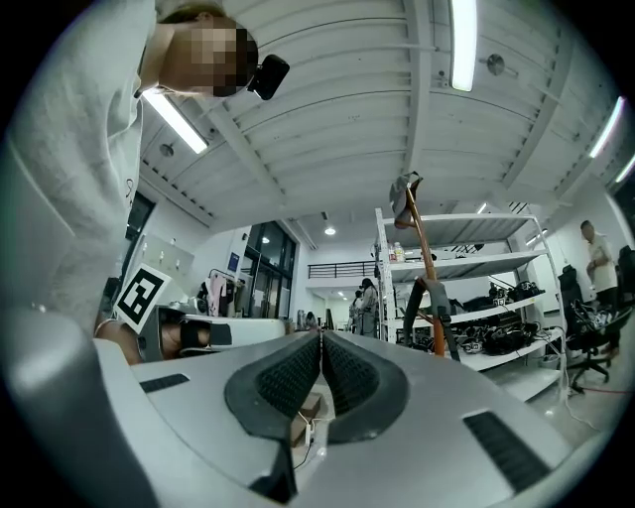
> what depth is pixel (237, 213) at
About 2.73 meters.
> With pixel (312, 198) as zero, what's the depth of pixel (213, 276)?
It's 0.46 meters deeper.
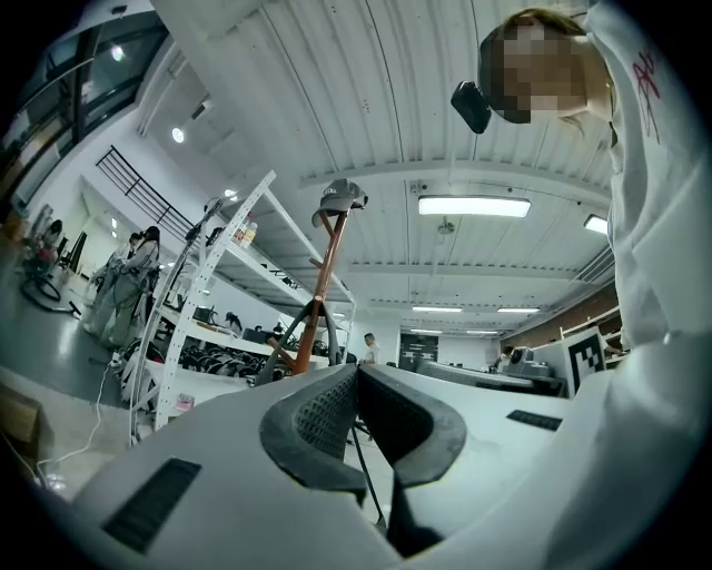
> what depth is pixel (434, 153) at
About 1.32 meters.
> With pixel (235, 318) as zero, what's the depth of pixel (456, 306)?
It's 0.63 meters deeper.
